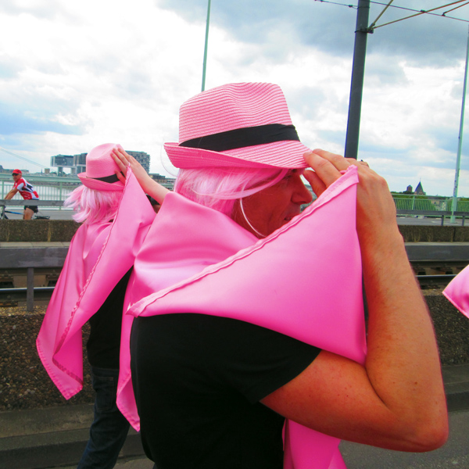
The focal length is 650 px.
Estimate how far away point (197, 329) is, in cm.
102.6
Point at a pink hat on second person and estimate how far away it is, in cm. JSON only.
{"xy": [238, 130], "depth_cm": 122.6}
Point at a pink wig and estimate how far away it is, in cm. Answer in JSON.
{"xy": [225, 185], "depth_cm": 122.5}
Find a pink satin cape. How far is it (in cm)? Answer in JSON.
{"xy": [258, 286], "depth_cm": 98.4}
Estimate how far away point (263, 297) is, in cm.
98.0
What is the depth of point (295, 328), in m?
0.987
